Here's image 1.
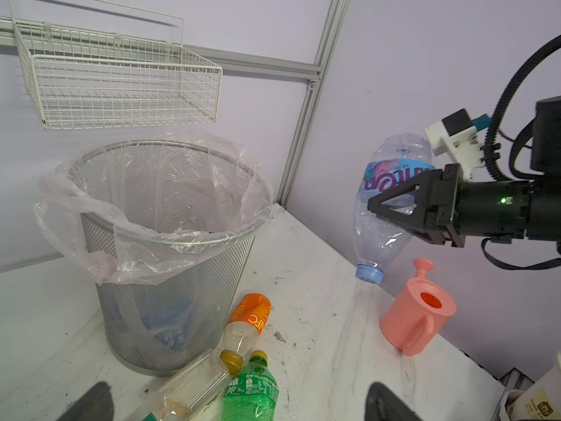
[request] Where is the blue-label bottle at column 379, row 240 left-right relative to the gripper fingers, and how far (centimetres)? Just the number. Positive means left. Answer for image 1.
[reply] -18.2
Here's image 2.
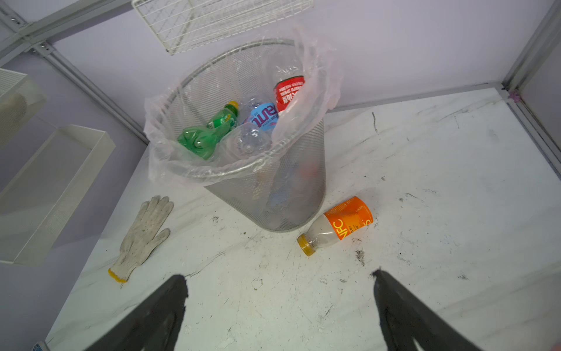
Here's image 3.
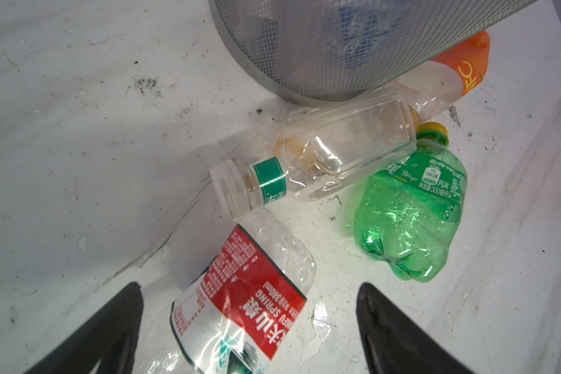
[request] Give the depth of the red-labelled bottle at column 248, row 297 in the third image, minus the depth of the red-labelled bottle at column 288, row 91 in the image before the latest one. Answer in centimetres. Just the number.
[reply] -16.7
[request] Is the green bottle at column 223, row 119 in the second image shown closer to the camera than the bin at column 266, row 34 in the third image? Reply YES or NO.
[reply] NO
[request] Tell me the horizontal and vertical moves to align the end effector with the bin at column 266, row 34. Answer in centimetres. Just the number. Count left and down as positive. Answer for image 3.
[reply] -1.4, -9.2
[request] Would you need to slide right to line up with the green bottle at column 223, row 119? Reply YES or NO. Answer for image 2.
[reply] NO
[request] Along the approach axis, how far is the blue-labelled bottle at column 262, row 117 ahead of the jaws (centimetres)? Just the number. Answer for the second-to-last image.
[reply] 27.7
